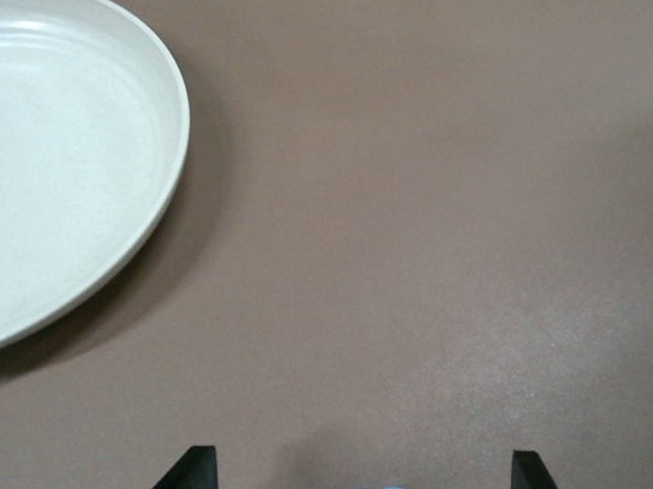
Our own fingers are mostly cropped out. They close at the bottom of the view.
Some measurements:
Query: Am I, at my fingertips, closer than 13 cm to the plate seen at (84, 99)?
Result: No
